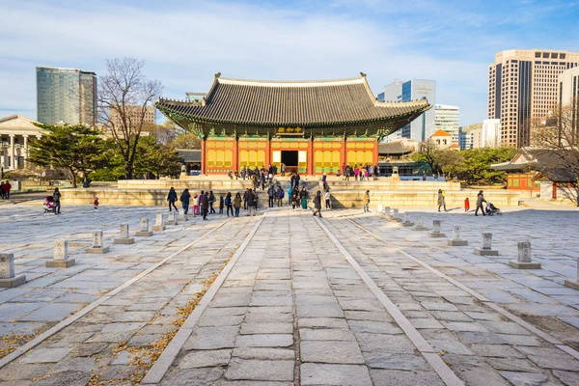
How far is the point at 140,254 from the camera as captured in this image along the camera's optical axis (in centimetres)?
975

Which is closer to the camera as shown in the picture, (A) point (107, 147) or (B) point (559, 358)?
(B) point (559, 358)

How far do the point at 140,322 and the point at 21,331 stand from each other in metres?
1.38

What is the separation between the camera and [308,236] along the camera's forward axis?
12469 mm

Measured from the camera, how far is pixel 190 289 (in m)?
6.53

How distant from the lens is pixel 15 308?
220 inches

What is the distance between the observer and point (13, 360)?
392 cm

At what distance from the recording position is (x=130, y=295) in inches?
245

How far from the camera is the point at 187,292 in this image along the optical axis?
6367 millimetres

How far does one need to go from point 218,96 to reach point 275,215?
2249 centimetres

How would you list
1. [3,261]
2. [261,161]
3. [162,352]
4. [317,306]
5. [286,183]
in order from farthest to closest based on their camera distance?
1. [261,161]
2. [286,183]
3. [3,261]
4. [317,306]
5. [162,352]

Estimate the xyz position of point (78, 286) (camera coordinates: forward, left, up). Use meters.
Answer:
(6.77, 3.71, -1.64)

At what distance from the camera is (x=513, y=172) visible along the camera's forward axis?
4441 cm

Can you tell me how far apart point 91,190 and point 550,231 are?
1024 inches

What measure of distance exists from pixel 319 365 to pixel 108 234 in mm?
11508

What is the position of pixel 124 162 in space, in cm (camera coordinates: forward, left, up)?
(4062, 1746, 321)

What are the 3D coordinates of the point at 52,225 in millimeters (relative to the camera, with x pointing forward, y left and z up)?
(15375, 9458, -1291)

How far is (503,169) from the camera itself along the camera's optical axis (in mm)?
42656

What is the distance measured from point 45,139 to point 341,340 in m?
36.7

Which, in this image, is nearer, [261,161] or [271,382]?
[271,382]

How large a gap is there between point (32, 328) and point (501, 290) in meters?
7.09

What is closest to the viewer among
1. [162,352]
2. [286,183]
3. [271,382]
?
[271,382]

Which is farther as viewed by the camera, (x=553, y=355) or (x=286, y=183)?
(x=286, y=183)
